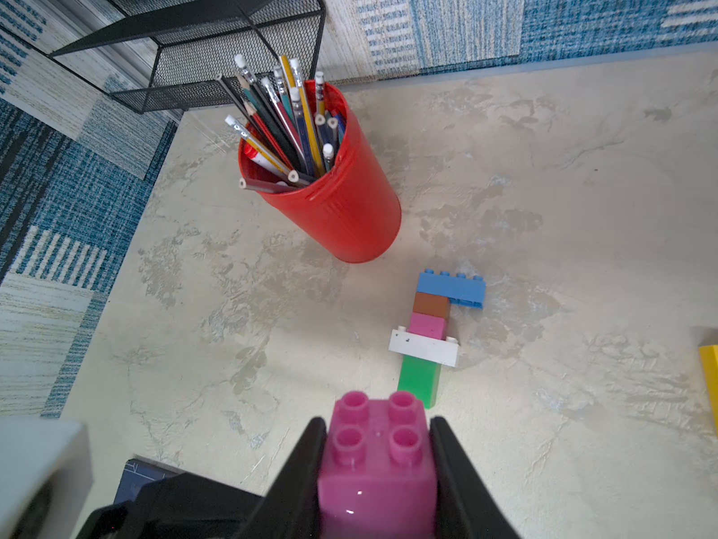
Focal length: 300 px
farther of pixel [317, 215] and pixel [406, 276] ... pixel [406, 276]
range to pixel [301, 375] ... 36.2 cm
closer: pixel [313, 188] or pixel [138, 165] ... pixel [313, 188]
pixel [558, 79] depth (from camera) ... 34.8 cm
pixel [550, 243] distance from viewpoint ... 29.7 cm
distance from pixel [313, 188] to pixel [317, 215] ... 3.1 cm
